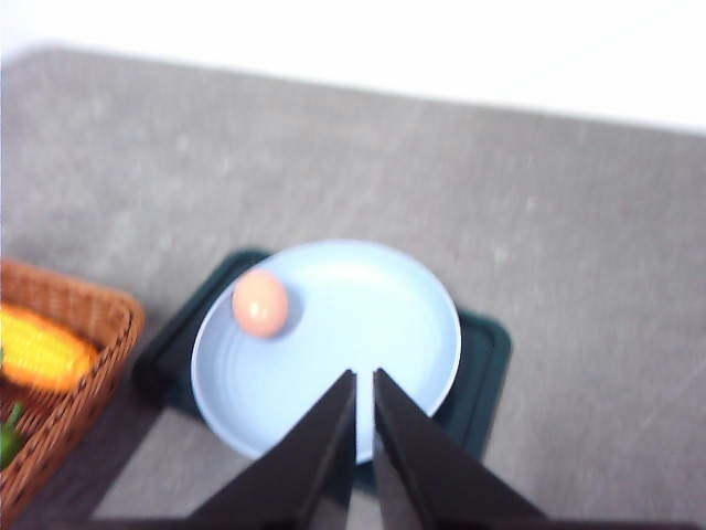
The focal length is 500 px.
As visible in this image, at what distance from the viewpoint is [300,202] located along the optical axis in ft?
1.78

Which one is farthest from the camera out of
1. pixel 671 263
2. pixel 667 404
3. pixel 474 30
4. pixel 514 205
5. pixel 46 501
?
pixel 474 30

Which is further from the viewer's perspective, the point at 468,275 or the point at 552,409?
the point at 468,275

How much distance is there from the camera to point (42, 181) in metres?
0.59

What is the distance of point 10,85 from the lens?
76.9 cm

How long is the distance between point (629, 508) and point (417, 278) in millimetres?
212

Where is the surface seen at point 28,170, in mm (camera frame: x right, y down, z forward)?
(-403, -112, 604)

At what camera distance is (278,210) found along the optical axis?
0.54 meters

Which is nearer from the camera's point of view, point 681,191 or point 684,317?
point 684,317

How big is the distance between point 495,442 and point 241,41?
66.9 centimetres

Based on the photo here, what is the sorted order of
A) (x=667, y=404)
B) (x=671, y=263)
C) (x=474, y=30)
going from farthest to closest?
(x=474, y=30)
(x=671, y=263)
(x=667, y=404)

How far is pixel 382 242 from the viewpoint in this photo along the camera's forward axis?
0.49 meters

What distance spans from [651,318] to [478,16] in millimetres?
412

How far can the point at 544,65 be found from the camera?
0.63 meters

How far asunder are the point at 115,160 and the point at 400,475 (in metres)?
0.64

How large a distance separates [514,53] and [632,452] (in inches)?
19.13

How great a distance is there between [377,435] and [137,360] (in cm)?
35.3

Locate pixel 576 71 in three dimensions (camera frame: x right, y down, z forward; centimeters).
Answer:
(26.3, -23.7, 61.8)

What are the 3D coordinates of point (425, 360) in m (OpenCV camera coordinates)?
(0.048, 0.073, 0.378)

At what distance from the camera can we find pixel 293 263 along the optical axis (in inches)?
17.30

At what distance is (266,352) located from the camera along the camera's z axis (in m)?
0.40

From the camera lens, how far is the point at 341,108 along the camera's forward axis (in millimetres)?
685

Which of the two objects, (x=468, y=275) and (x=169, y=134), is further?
(x=169, y=134)
